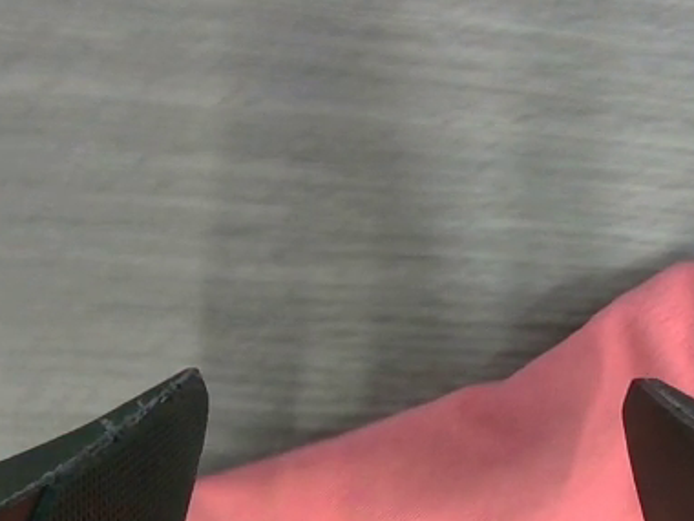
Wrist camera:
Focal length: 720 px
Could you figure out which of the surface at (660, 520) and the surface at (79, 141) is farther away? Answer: The surface at (79, 141) is the farther one.
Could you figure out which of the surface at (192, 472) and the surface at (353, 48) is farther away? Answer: The surface at (353, 48) is the farther one.
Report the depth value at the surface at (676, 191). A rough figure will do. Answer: It's roughly 17 centimetres from the lens.
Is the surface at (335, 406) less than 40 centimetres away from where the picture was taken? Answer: Yes
